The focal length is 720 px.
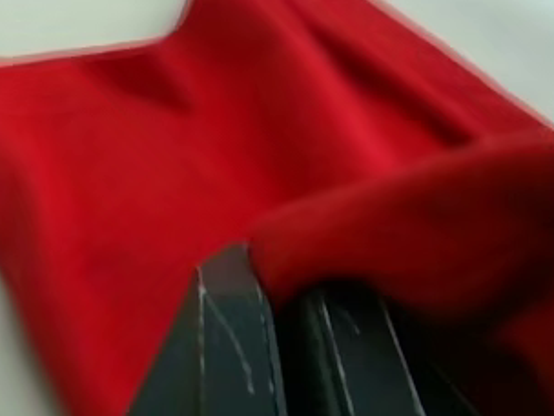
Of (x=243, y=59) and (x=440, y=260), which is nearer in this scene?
(x=440, y=260)

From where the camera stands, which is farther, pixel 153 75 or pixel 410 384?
pixel 153 75

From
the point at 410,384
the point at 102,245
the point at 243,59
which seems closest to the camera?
the point at 410,384

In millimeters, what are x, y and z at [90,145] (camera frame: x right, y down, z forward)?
(-41, -14, 154)

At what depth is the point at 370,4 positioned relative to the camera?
0.25 meters

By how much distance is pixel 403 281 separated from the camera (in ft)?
0.24

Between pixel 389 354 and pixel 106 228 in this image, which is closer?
pixel 389 354

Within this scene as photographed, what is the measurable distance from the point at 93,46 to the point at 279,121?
5.2 cm

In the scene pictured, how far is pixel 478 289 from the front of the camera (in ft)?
0.24

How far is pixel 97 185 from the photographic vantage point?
5.76 inches

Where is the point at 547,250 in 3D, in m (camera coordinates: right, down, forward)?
(0.025, 0.004, 0.071)

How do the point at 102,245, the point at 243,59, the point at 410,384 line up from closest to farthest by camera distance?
the point at 410,384, the point at 102,245, the point at 243,59

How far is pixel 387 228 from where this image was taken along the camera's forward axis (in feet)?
0.24

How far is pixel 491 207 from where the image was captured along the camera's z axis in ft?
0.23

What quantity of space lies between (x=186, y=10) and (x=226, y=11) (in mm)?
12

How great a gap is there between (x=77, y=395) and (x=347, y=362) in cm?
6.0

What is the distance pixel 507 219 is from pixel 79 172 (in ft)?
0.33

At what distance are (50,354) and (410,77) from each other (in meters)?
0.15

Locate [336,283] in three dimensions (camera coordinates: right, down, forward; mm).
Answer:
(6, 8, 74)

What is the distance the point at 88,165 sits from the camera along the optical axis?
149 millimetres

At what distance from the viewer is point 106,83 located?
173mm

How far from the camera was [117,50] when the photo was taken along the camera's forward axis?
183 mm

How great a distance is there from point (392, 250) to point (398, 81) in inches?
6.39
